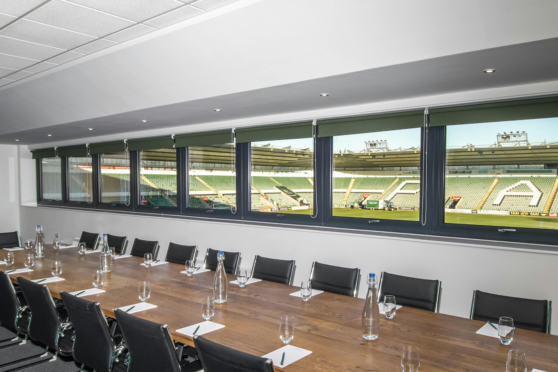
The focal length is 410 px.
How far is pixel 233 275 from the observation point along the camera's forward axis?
163 inches

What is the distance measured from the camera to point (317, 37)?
319 centimetres

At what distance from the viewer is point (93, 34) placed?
4.12 meters

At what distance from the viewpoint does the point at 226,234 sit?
20.0 feet

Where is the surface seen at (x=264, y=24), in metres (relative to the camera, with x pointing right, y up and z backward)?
(-0.09, 1.26, -3.32)

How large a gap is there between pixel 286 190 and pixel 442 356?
158 inches

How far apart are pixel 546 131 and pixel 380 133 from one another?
1751mm

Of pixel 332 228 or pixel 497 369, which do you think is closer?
pixel 497 369

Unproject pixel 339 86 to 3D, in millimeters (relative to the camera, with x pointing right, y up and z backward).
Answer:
(578, 916, -3795)

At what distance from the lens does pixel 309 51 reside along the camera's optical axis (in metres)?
3.35

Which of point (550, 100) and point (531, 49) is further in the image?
point (550, 100)

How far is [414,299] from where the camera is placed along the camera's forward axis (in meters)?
2.97

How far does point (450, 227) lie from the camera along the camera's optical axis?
13.3 feet

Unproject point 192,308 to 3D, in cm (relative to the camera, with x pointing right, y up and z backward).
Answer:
(-59, -86, -287)

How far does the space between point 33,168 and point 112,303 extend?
30.4 feet

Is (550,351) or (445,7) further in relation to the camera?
(445,7)

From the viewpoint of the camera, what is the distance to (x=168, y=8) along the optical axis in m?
3.48

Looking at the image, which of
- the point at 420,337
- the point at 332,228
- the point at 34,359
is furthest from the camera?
the point at 332,228

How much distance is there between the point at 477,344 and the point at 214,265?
10.2ft

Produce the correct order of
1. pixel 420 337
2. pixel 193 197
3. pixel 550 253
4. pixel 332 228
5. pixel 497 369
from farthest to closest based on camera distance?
1. pixel 193 197
2. pixel 332 228
3. pixel 550 253
4. pixel 420 337
5. pixel 497 369

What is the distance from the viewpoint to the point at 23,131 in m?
7.98

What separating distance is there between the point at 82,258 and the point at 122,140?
3.67 m

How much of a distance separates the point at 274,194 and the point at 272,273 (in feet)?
7.03
